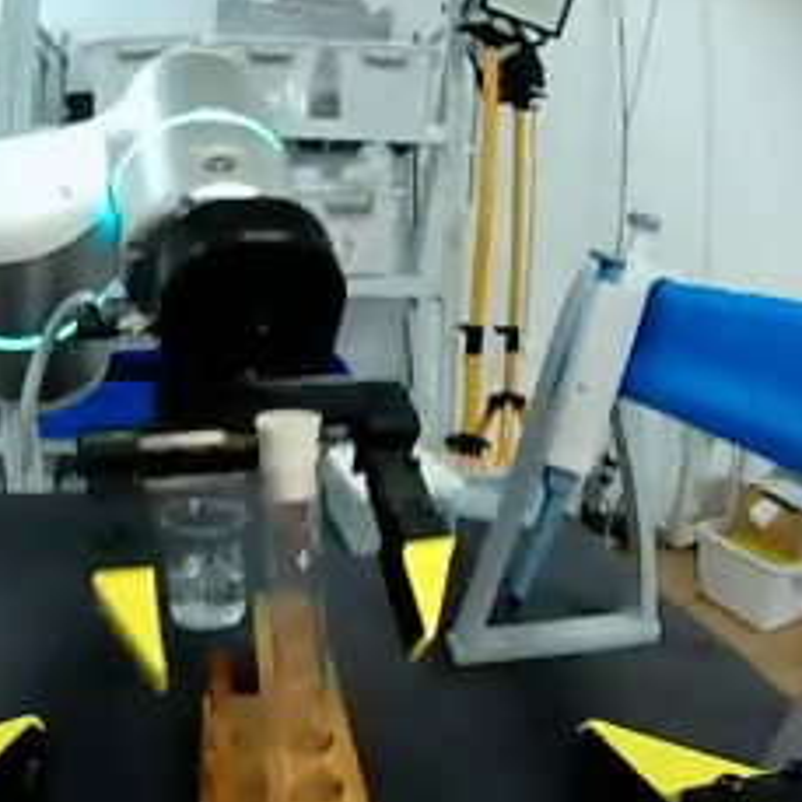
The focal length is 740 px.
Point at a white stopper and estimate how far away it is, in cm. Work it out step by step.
Position in the image: (288, 432)
Edges: (288, 411), (288, 502)
Size in the image = 502 - 411 = 91 px
True size: about 3.0 cm
Distance from the camera = focal length * true size / size in the image = 740 * 3.0 / 91 = 24.4 cm
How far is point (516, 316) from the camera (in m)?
2.140
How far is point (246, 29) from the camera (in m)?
2.121
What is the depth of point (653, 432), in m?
2.755
